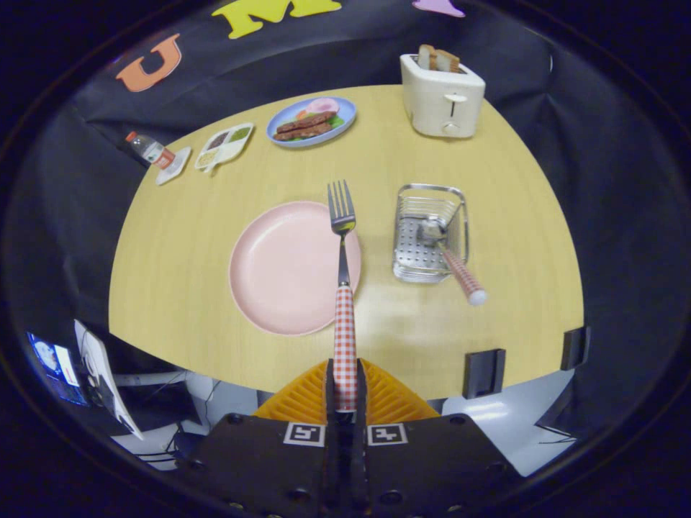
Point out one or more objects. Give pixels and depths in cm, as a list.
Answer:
- counter [188, 288]: 37.1 cm

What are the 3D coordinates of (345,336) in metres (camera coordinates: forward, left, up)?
(0.134, 0.000, -0.054)

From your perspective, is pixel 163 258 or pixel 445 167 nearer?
pixel 445 167

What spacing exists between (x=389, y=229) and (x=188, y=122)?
0.970 meters

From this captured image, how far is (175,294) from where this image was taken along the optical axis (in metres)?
0.374

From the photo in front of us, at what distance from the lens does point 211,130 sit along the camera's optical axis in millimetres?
561

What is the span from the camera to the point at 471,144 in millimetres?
351

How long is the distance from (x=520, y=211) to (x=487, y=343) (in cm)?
24.8

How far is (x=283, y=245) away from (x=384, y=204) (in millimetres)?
171

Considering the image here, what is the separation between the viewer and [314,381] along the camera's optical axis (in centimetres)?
10.2

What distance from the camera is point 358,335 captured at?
0.293 meters

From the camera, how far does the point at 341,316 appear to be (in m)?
0.145

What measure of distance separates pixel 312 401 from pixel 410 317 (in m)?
0.229

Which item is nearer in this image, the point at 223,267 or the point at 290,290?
the point at 290,290

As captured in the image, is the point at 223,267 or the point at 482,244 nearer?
the point at 482,244

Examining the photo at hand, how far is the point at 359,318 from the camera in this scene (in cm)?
30.0

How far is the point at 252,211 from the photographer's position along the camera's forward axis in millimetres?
393

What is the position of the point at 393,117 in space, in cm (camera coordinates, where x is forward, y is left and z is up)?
(41.4, -10.3, 36.1)
